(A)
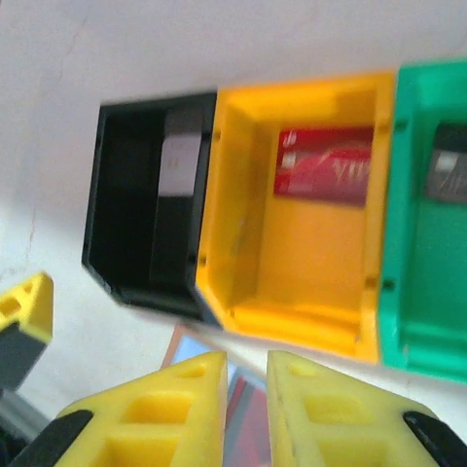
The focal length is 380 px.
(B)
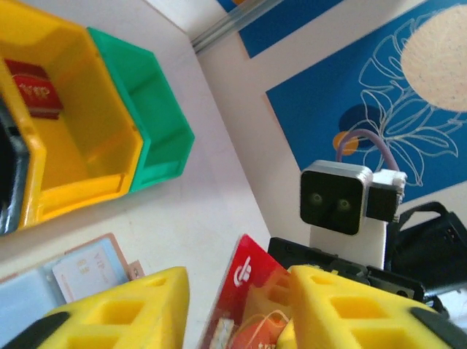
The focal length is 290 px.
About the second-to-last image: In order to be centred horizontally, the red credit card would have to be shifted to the left.
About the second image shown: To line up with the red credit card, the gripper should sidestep left.
